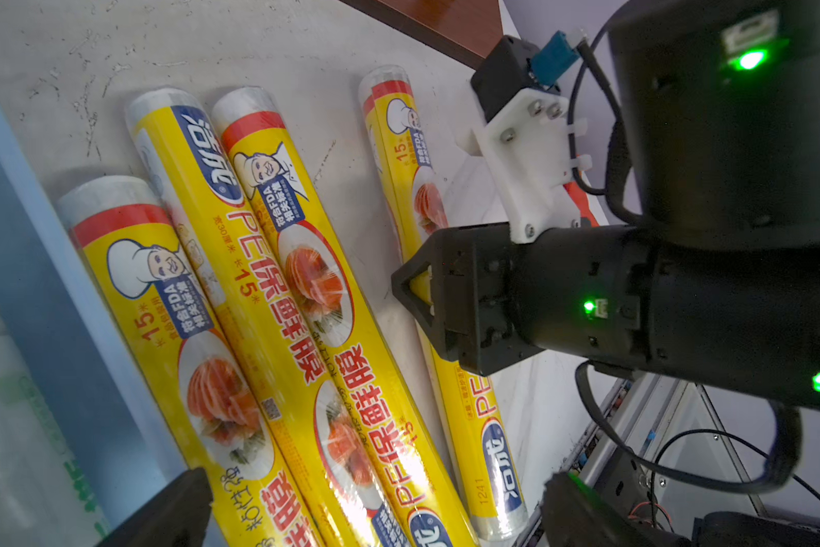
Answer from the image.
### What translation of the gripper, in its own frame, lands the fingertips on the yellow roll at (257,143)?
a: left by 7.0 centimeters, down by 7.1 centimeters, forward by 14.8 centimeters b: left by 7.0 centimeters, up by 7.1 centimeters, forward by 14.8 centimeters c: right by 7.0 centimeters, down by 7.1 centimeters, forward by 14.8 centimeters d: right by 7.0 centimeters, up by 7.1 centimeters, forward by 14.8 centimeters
b

